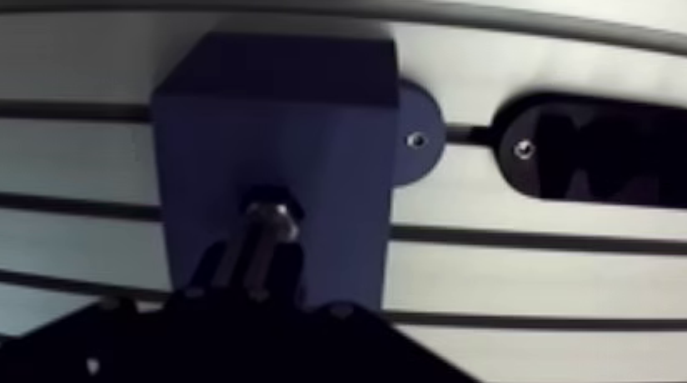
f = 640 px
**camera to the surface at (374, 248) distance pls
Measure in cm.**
20 centimetres.

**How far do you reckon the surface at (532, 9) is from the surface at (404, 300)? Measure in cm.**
15 centimetres.

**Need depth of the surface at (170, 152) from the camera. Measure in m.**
0.19 metres.

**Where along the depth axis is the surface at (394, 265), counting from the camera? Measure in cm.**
29 centimetres.

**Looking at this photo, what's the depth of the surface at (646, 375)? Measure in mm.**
323 millimetres.

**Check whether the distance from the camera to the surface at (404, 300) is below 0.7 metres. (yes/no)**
Yes.

